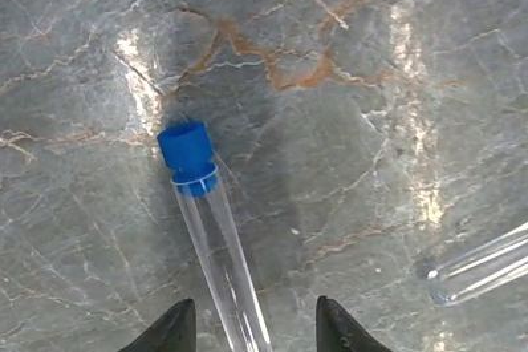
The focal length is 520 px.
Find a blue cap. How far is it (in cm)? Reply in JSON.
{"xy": [183, 142], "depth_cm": 12.9}
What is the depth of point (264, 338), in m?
0.172
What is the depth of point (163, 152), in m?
0.132
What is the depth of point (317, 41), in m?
0.128
